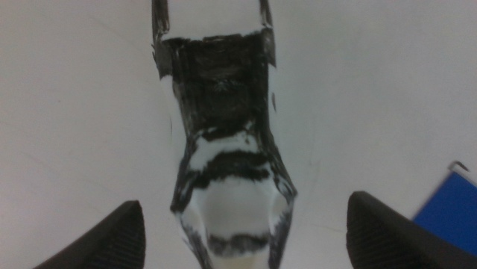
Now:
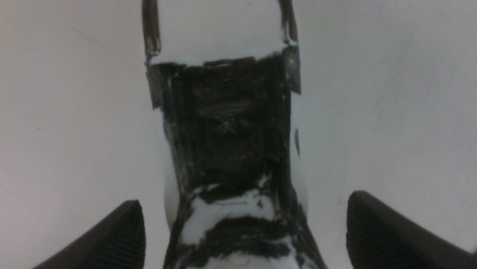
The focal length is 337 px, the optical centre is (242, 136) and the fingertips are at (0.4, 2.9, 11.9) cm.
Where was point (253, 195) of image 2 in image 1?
[242, 135]
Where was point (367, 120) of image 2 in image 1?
[330, 95]
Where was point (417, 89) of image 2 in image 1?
[367, 69]
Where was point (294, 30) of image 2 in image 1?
[270, 17]
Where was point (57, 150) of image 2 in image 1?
[73, 120]
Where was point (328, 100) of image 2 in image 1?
[298, 78]
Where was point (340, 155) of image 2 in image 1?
[309, 124]
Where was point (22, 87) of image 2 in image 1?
[46, 65]
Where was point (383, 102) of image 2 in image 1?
[342, 80]
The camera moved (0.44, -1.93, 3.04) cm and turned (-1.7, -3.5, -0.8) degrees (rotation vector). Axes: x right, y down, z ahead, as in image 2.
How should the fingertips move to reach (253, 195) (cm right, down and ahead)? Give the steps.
Match in image 1: (242, 135)
Lens distortion: small
Without the rotation = (242, 135) rotated by (1.7, 3.5, 0.8) degrees = (263, 125)
Parallax in y = 125 - 195 = -70 px
Pixels from centre = 125 - 136 = -11 px
Depth = (focal length * move down - pixels from centre * move ahead) / parallax = (337 * (-1.93) - (-11) * 3.04) / (-70) = (-650.41 - (-33.44)) / (-70) = -616.97 / (-70) = 8.8 cm
Right of the camera = (x - centre x) * depth / focal length = (253 - 242) * 8.8 / 337 = 0.3 cm
Down from the camera = (y - centre y) * depth / focal length = (195 - 136) * 8.8 / 337 = 1.5 cm
From the fingertips = (right, down, depth) - fingertips = (0.3, 1.5, 8.8) - (0.4, 2.9, 11.9) = (-0.1, -1.4, -3.1) cm
Between the fingers? no
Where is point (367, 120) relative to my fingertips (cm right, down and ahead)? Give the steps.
Match in image 1: (330, 95)
Lens distortion: small
Without the rotation = (330, 95) rotated by (1.7, 3.5, 0.8) degrees = (353, 85)
Parallax in y = 85 - 120 = -35 px
Pixels from centre = 85 - 136 = -51 px
Depth = (focal length * move down - pixels from centre * move ahead) / parallax = (337 * (-1.93) - (-51) * 3.04) / (-35) = (-650.41 - (-155.04)) / (-35) = -495.37 / (-35) = 14.2 cm
Right of the camera = (x - centre x) * depth / focal length = (367 - 242) * 14.2 / 337 = 5.3 cm
Down from the camera = (y - centre y) * depth / focal length = (120 - 136) * 14.2 / 337 = -0.7 cm
From the fingertips = (right, down, depth) - fingertips = (5.3, -0.7, 14.2) - (0.4, 2.9, 11.9) = (4.9, -3.6, 2.3) cm
Between the fingers? no
